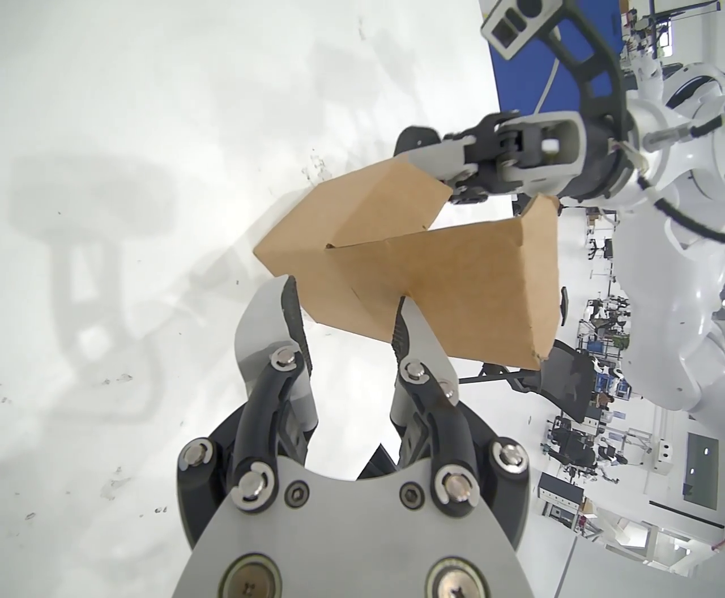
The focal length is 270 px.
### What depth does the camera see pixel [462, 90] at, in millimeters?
347 mm

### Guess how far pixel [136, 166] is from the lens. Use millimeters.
135 mm

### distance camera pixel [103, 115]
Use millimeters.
122 mm

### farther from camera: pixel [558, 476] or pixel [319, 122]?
pixel [558, 476]

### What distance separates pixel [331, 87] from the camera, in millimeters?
211 mm

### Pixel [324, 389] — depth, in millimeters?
246 mm

